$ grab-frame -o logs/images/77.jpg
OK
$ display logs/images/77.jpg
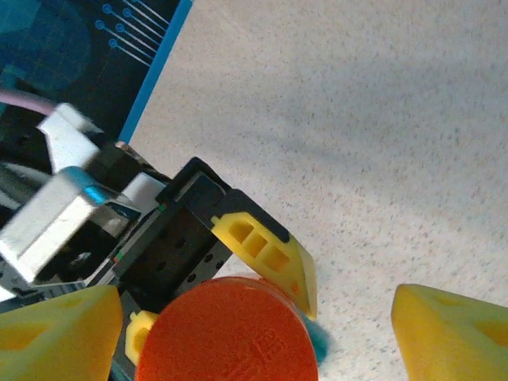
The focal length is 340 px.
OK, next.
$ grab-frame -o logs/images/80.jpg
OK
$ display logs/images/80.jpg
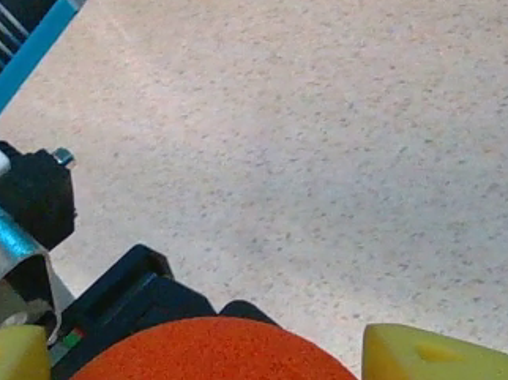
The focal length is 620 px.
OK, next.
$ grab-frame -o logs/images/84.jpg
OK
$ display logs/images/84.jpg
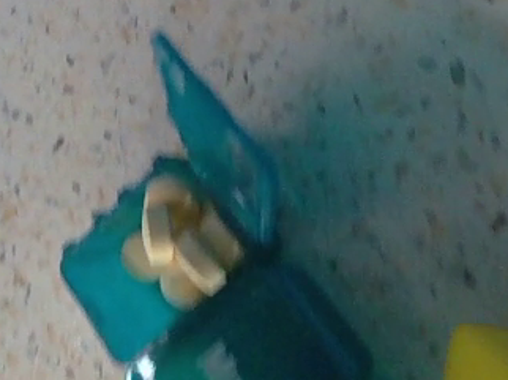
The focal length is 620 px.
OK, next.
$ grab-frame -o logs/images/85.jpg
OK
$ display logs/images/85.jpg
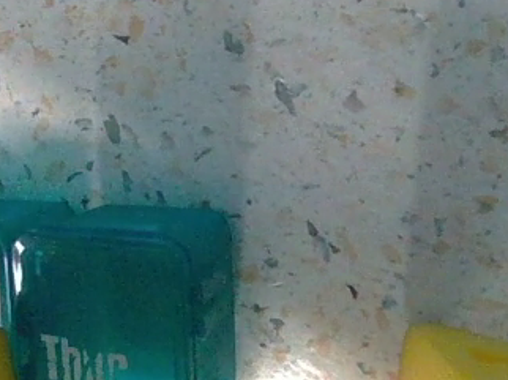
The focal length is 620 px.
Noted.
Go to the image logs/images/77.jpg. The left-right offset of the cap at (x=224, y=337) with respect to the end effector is 0.8 cm to the left.
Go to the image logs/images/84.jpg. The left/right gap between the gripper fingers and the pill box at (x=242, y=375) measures 0.7 cm to the right.
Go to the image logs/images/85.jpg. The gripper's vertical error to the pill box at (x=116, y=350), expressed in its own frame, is 0.6 cm up.
